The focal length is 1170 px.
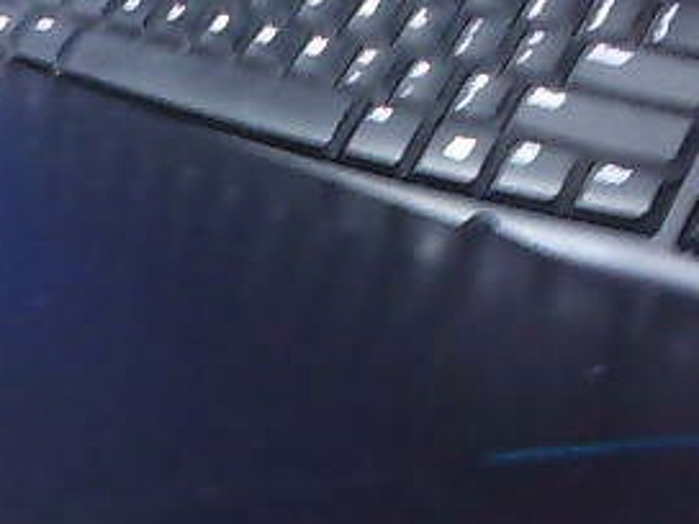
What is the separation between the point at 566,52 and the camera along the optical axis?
0.35 meters

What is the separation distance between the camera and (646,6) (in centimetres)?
34.9

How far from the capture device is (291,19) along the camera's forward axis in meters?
0.38

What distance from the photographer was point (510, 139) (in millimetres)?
336

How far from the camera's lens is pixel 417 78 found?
0.35 metres

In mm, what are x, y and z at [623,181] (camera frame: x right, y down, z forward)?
(72, -21, 319)

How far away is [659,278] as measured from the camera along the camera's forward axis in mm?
295

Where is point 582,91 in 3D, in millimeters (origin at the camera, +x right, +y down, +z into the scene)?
(65, -48, 340)

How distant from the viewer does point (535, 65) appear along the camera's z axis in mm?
346

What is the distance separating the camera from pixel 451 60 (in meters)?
0.36

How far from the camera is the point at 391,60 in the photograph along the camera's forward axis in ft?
1.19
